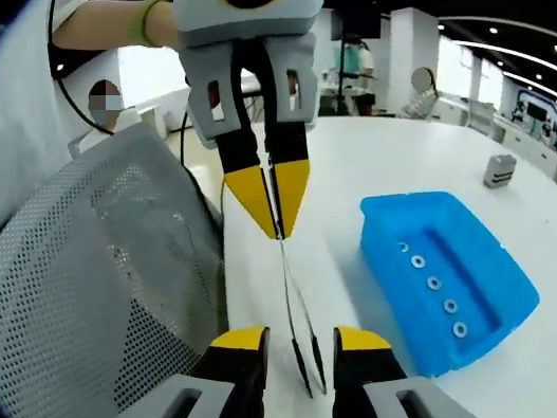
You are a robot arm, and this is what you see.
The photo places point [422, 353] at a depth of 10.3 centimeters.
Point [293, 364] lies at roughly 13.0 centimeters from the camera.
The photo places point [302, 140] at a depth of 12.4 centimeters.
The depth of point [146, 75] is 334.9 centimeters.
